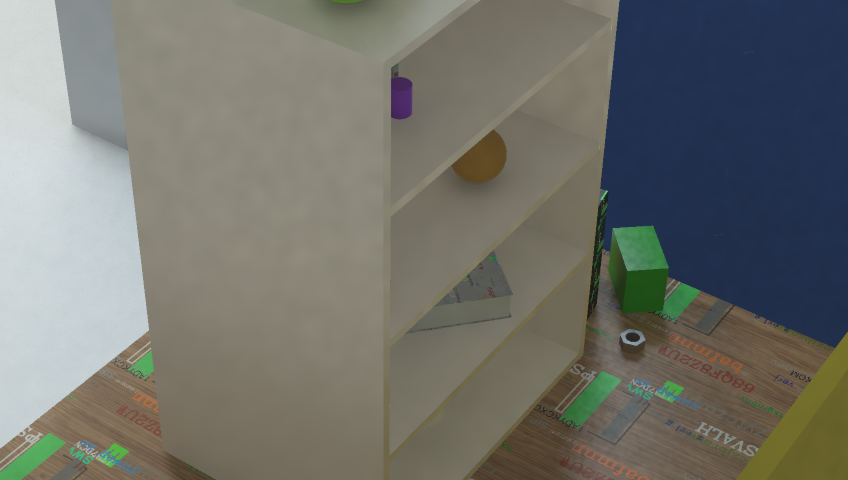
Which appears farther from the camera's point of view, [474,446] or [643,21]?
[643,21]

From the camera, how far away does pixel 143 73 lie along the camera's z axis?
145.1 cm

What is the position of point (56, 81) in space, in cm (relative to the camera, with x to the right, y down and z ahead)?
(-81.1, -35.0, 367.7)

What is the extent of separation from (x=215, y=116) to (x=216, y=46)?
73 millimetres

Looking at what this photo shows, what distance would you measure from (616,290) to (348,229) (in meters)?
0.649

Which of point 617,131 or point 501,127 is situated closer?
point 501,127

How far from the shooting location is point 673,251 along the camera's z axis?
2.471 m

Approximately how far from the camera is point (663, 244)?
2.476 meters

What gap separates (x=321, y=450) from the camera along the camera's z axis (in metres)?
1.594

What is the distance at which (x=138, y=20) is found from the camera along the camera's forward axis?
4.648 feet

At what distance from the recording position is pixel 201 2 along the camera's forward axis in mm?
1357

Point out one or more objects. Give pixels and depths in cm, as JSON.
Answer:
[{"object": "block", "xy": [638, 269], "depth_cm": 191.3}, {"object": "cylinder", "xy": [401, 98], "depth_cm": 145.5}]

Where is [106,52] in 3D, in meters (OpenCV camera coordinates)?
(-0.637, -0.376, 3.341)

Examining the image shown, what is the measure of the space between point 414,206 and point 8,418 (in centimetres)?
147.3

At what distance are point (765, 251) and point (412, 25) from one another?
1179mm

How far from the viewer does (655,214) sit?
2.454m

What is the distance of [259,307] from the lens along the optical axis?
1531 millimetres

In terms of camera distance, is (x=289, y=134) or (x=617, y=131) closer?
(x=289, y=134)
